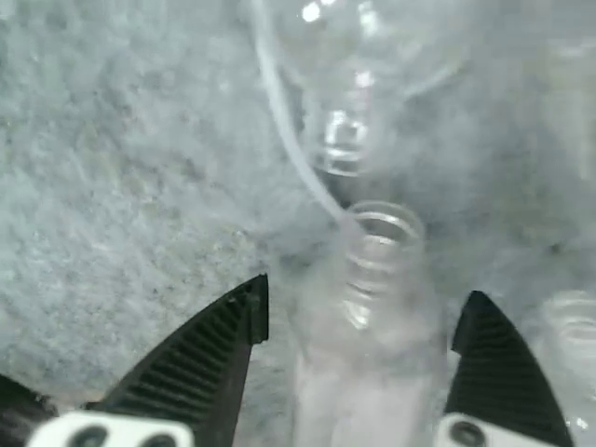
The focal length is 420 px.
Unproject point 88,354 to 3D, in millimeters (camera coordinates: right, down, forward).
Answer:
(-86, 51, 165)

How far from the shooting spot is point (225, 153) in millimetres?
112

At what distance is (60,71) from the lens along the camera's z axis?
0.341 feet

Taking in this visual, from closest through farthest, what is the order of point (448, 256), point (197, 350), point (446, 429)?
1. point (446, 429)
2. point (197, 350)
3. point (448, 256)

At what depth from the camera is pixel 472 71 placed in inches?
3.87

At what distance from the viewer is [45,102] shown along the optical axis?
0.109 meters

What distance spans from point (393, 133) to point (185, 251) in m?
0.072

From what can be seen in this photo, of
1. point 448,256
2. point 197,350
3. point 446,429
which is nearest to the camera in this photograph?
point 446,429

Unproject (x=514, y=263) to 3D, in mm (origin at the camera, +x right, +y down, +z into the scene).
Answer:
(62, 12, 126)

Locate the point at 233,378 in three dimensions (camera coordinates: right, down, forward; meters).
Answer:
(-0.017, 0.036, 0.099)

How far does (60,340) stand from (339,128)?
0.444 ft

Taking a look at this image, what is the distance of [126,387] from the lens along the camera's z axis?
8.6 cm

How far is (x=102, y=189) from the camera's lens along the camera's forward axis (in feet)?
0.399

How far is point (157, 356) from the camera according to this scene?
3.76 inches

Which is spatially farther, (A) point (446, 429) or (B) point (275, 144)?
(B) point (275, 144)

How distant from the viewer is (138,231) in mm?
129

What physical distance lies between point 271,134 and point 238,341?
54 mm

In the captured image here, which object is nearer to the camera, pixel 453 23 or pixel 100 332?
pixel 453 23

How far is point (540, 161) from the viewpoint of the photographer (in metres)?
0.109

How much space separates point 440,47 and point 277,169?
4.9 cm

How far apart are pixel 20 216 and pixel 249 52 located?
89mm

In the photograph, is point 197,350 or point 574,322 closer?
point 197,350

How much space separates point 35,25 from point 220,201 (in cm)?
6.0
